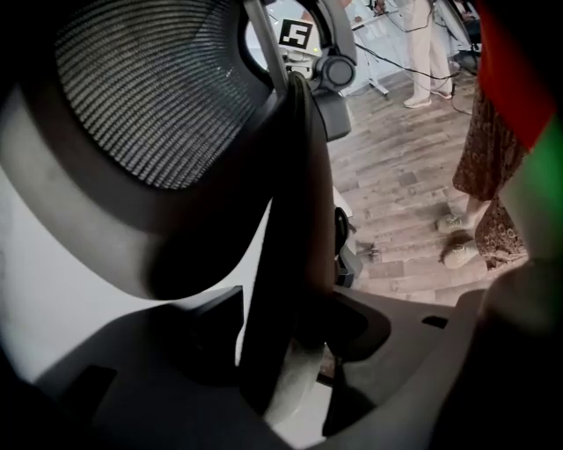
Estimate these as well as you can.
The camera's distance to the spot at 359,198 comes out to 38.2 inches.
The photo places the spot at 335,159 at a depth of 49.6 inches.
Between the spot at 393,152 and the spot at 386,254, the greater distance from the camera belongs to the spot at 393,152.
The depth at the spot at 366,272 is 30.6 inches.
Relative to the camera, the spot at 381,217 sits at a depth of 31.8 inches.
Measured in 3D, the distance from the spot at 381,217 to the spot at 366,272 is 15.7 inches.
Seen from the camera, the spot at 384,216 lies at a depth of 31.1 inches.
